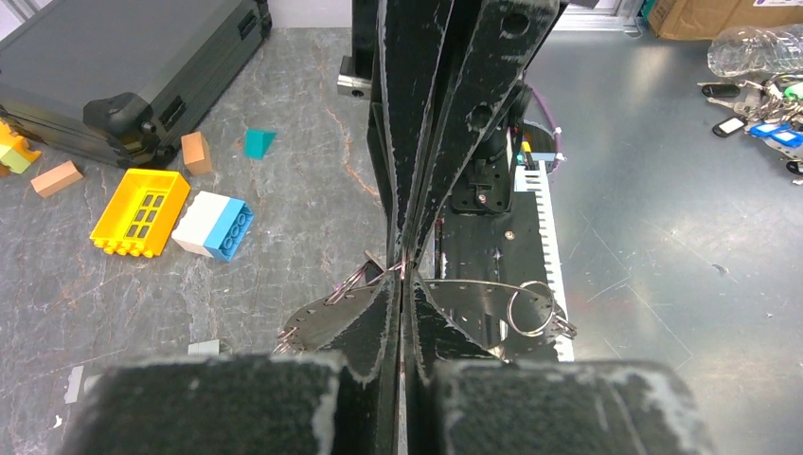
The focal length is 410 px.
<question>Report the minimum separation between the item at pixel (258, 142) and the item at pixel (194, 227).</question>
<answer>8.6 centimetres</answer>
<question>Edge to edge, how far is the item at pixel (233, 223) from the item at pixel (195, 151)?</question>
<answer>8.8 centimetres</answer>
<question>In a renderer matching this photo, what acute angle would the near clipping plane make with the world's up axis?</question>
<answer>59 deg</answer>
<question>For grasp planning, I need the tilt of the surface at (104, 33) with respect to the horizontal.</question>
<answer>8 deg</answer>
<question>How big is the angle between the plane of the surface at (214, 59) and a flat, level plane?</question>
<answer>85 deg</answer>
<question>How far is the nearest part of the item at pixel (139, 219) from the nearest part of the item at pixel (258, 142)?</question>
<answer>8.2 centimetres</answer>
